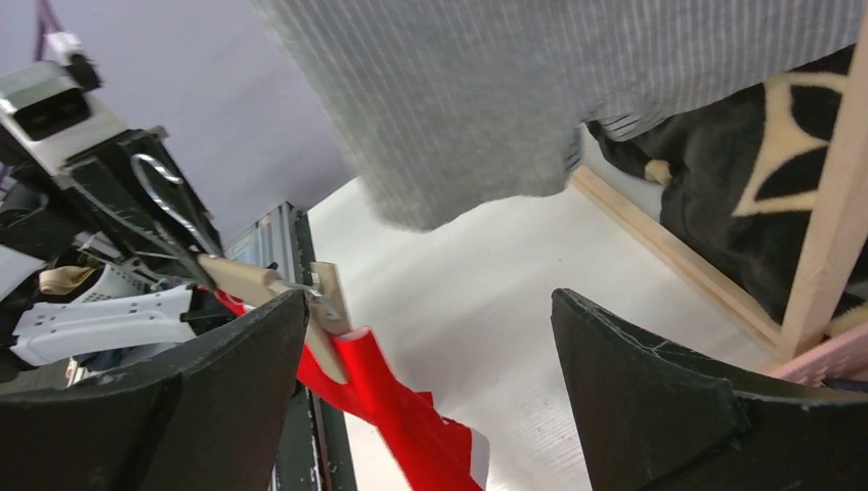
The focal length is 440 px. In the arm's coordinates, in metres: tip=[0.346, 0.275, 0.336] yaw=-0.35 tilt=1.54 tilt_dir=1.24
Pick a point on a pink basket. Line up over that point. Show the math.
Pink basket: at (836, 360)
Spot straight below the gripper: (596, 466)
Gap right in the image ~ 0.179 m
Gap up in the image ~ 0.041 m
Image right, in the arm's axes = (cos(yaw), sin(yaw)) = (cos(-0.35), sin(-0.35)) = (0.939, -0.343)
Image up, in the arm's axes = (-sin(yaw), cos(yaw)) = (0.343, 0.939)
Move = gap right * image right + gap up * image up = 0.179 * (0.939, -0.343) + 0.041 * (0.343, 0.939) = (0.182, -0.023) m
Goal = tip + move = (0.346, 0.275) + (0.182, -0.023) = (0.528, 0.252) m
Length of the move = sqrt(0.182**2 + (-0.023)**2) = 0.183 m
Lined up already (within 0.02 m)? 0.183 >= 0.02, so no
